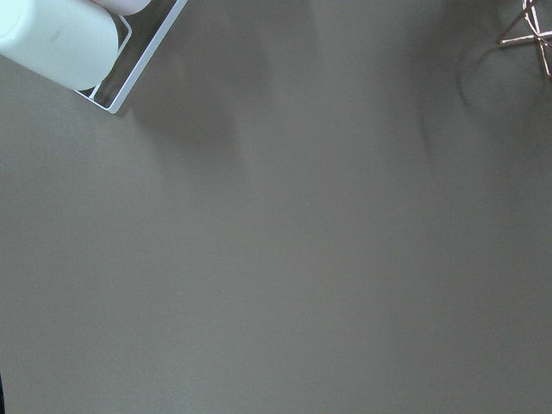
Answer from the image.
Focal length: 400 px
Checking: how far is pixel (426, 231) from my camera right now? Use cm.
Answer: 38.9
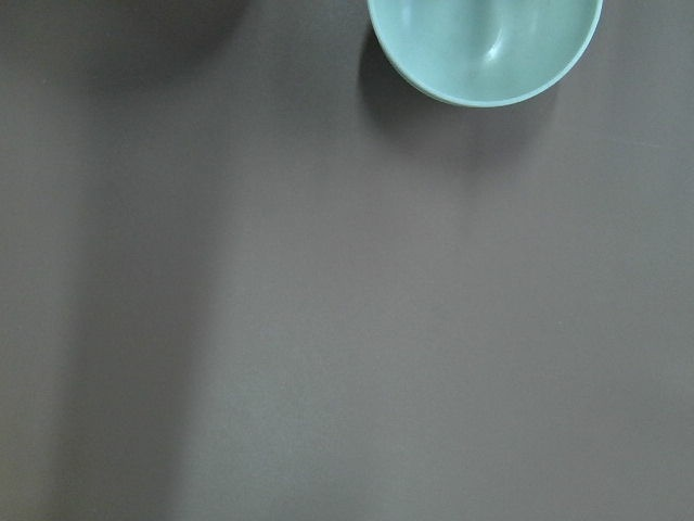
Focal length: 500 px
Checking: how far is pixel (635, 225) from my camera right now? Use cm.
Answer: 35.9
